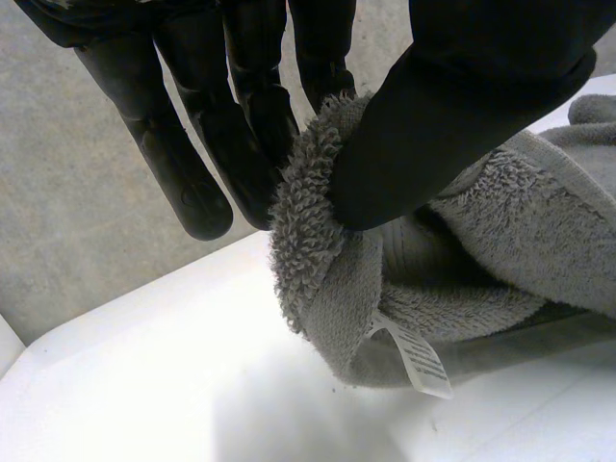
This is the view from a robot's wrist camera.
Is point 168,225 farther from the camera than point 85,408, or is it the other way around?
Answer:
point 168,225
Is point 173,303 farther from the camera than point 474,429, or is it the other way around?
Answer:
point 173,303
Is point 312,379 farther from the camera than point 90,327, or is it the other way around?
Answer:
point 90,327
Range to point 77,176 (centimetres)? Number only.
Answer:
57.4
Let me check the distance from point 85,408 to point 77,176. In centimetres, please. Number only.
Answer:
36.3
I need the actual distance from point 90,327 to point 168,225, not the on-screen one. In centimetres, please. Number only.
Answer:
19.2
